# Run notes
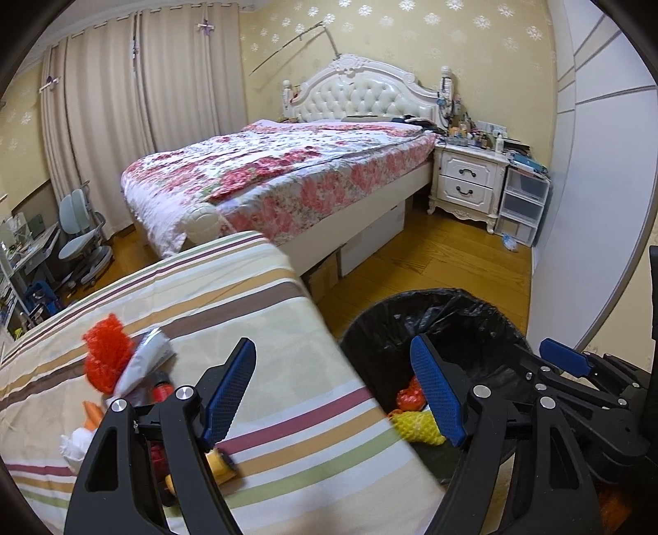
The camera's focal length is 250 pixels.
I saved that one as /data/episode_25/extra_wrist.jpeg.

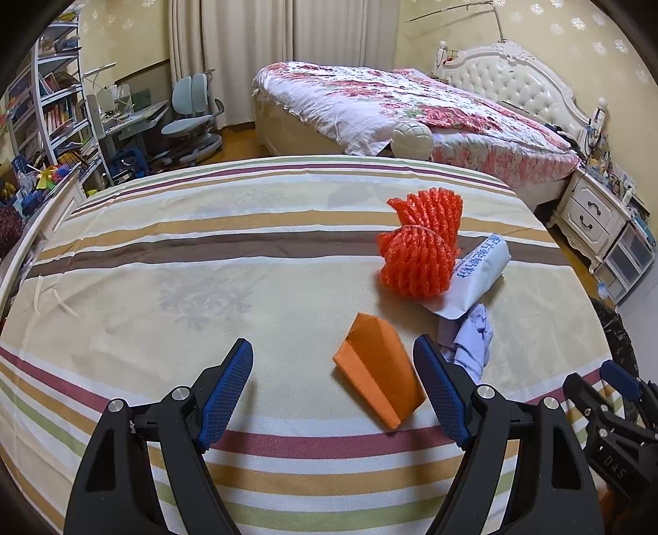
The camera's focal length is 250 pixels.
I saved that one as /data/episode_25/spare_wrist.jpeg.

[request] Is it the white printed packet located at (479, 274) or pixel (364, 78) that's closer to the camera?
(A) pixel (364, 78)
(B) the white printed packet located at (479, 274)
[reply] B
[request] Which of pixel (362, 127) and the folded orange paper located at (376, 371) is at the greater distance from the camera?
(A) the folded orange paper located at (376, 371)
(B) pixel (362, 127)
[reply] B
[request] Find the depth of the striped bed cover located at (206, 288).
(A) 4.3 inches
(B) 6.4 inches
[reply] B
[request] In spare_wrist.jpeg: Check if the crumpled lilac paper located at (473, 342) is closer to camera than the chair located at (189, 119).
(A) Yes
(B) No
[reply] A
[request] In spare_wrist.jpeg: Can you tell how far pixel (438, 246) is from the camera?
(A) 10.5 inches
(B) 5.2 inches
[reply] B
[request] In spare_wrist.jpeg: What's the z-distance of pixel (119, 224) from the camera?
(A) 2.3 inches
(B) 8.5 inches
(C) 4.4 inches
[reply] B
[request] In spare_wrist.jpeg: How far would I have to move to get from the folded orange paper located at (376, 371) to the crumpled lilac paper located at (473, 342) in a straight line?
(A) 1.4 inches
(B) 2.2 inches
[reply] B
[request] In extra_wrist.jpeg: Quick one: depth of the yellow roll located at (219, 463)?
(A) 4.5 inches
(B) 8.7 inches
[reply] A
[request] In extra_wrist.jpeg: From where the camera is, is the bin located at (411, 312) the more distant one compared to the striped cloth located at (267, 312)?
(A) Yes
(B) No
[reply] A
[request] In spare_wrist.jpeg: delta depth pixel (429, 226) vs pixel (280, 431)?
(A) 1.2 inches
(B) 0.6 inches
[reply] A
